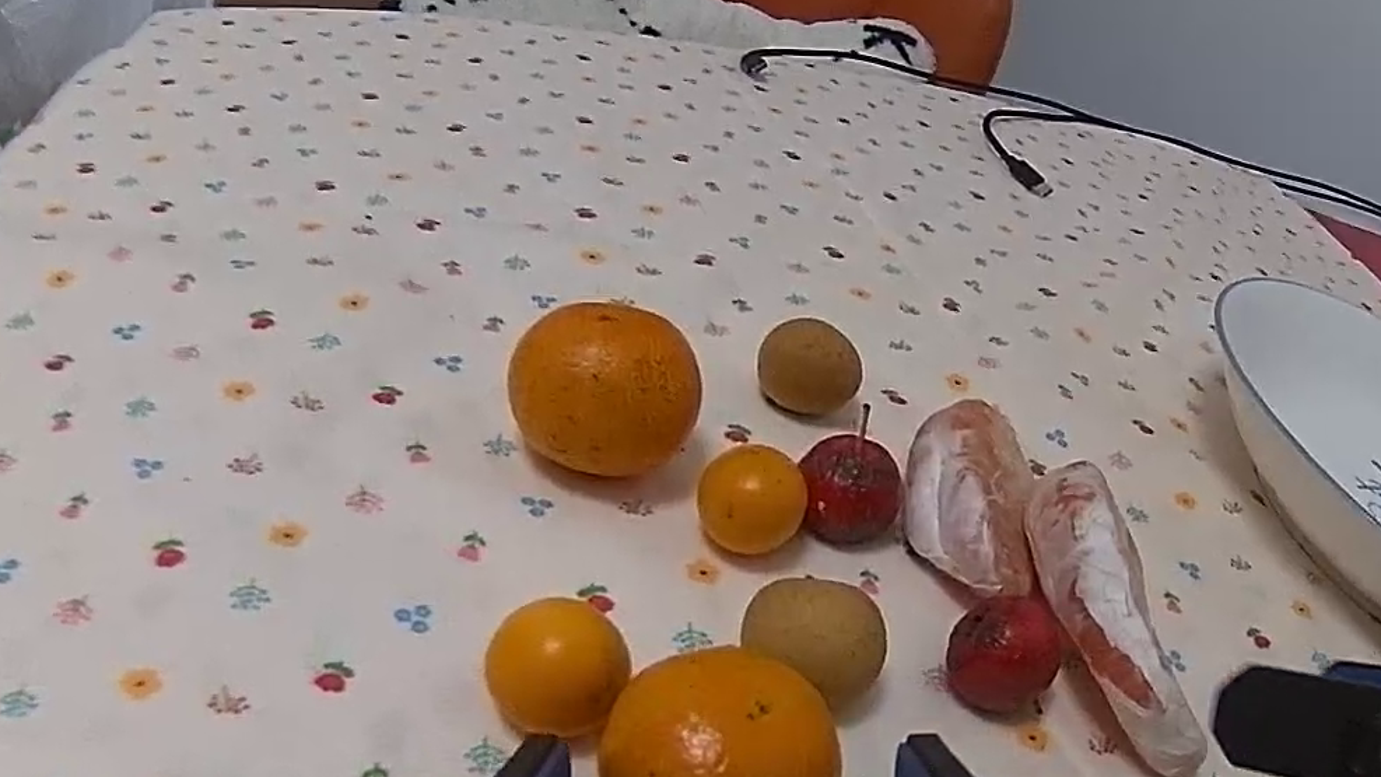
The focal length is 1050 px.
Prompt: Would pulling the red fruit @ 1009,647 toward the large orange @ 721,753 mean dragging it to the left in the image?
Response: Yes

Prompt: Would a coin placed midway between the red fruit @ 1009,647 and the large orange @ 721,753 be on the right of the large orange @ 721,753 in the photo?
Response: Yes

